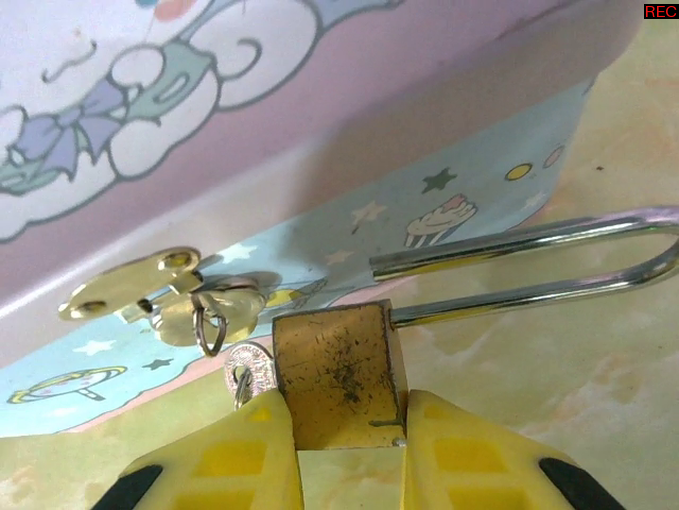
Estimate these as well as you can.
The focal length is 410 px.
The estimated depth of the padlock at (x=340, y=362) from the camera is 7.9 cm.
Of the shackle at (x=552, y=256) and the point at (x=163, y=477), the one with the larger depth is the shackle at (x=552, y=256).
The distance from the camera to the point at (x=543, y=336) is 10.3 cm.
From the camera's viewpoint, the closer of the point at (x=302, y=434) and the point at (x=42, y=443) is the point at (x=302, y=434).
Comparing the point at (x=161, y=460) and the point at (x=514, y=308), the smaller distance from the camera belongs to the point at (x=161, y=460).
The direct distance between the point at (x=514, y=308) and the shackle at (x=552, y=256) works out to 1.8 cm.
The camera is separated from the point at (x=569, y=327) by 10.2 cm.
